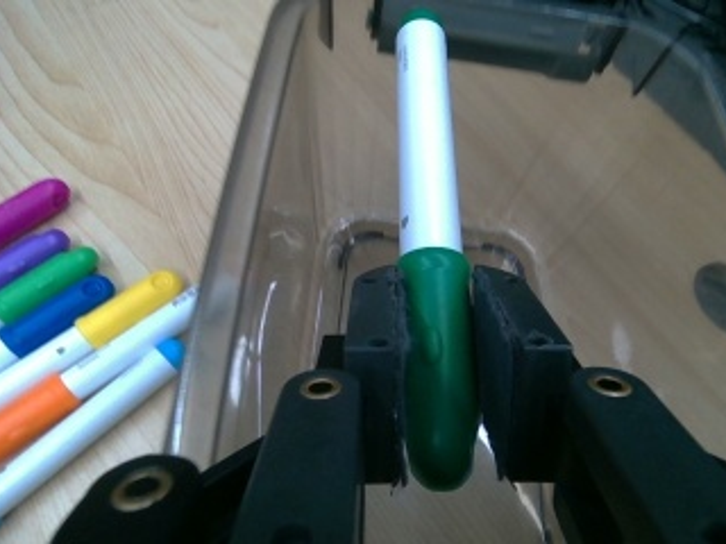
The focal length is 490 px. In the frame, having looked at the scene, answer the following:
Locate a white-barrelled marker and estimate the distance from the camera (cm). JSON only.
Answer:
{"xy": [429, 227], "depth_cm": 11.9}

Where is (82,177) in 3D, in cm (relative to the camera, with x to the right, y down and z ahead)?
(-15.2, -5.1, 27.7)

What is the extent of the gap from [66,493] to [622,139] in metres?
0.276

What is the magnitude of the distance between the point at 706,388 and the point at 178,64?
1.104 feet

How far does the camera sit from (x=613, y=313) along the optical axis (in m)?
0.239

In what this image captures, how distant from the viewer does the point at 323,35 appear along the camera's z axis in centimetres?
18.0

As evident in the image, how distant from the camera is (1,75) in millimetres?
304

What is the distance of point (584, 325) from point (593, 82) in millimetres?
127

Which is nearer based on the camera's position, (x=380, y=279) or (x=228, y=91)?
(x=380, y=279)

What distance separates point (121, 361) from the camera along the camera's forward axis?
0.222 m

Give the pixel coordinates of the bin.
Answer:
[289,180]

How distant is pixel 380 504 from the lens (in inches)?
8.45

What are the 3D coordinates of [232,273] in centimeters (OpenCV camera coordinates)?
(-3.0, 0.0, 11.7)

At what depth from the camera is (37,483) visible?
20.1 centimetres

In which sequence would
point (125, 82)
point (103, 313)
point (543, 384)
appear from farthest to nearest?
point (125, 82)
point (103, 313)
point (543, 384)

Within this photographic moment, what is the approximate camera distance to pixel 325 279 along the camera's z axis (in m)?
0.262

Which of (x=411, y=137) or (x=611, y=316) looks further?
(x=611, y=316)

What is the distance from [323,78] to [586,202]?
139mm

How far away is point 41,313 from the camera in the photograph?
0.226 metres
